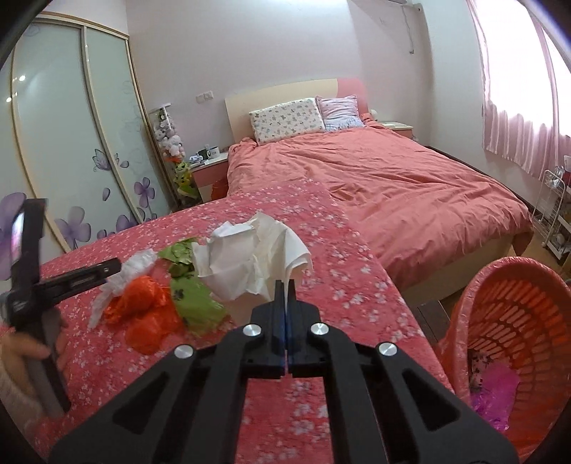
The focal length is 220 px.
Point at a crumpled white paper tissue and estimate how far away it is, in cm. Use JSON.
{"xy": [250, 257], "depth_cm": 13.8}
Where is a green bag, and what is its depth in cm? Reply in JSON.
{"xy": [196, 303], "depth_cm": 20.1}
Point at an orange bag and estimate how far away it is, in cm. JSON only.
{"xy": [143, 311], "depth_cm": 21.0}
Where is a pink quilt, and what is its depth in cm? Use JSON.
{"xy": [393, 186], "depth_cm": 88.9}
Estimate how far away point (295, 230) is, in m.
0.308
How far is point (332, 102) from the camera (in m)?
1.949
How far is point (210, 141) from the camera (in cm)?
215.0
